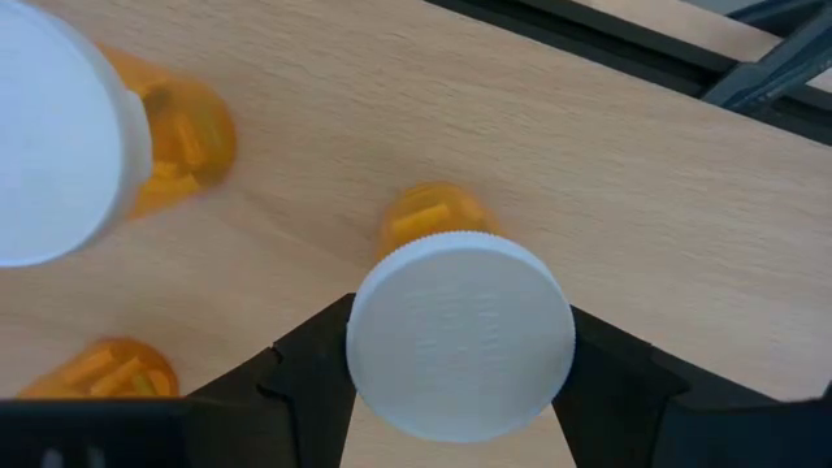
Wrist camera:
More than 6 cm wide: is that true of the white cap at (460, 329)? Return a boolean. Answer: false
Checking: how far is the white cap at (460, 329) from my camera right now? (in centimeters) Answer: 7.9
